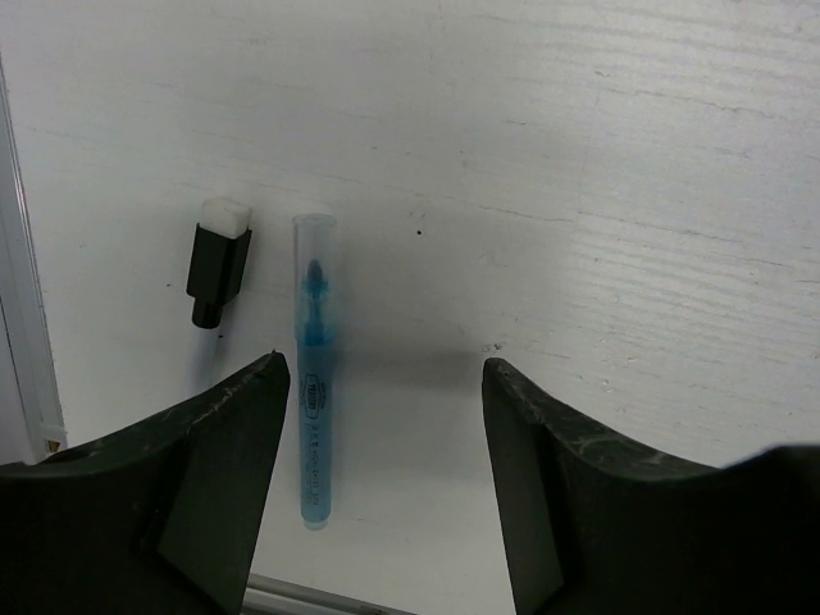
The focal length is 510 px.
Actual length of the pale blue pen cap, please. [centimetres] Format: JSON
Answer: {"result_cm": 3.9}
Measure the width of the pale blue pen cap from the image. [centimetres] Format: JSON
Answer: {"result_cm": 1.2}
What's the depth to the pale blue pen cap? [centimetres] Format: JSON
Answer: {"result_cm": 14.4}
